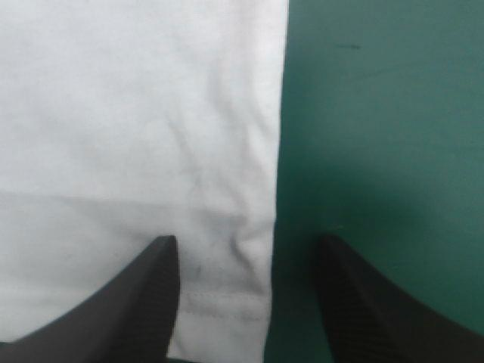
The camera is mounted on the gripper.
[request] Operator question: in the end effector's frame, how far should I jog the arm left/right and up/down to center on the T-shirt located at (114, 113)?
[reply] 0.039 m to the left; 0.048 m up
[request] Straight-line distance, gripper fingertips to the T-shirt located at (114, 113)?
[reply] 0.062 m
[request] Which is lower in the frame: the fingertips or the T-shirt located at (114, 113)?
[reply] the fingertips
